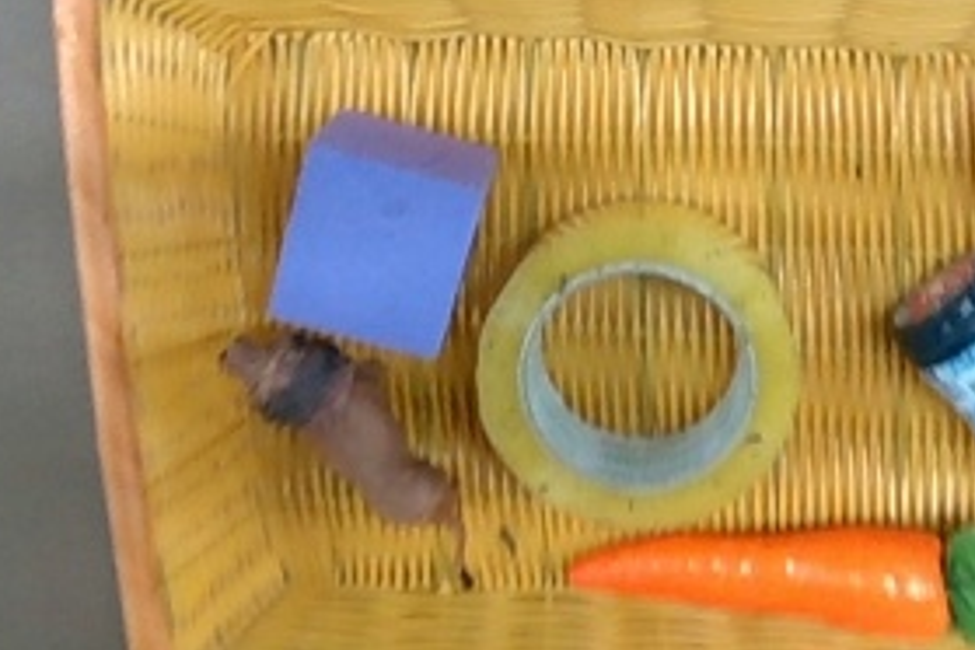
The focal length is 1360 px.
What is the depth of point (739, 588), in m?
0.508
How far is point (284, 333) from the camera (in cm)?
45.8
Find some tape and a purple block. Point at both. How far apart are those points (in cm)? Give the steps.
Tape: pixel (644, 484), depth ≈ 47.6 cm
Purple block: pixel (389, 197), depth ≈ 43.4 cm
Gap across the image ≈ 12.8 cm
Depth gap = 47.6 − 43.4 = 4.2 cm
Distance = √(gap across the image² + depth gap²) = √(12.8² + 4.2²) = 13.5 cm
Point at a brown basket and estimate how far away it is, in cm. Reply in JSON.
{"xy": [784, 85], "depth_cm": 48.8}
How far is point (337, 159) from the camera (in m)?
0.429
